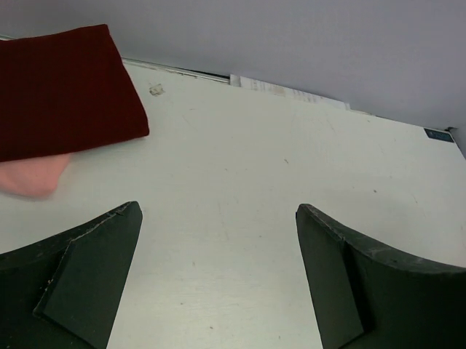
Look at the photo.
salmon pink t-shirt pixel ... (33, 174)
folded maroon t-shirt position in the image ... (62, 91)
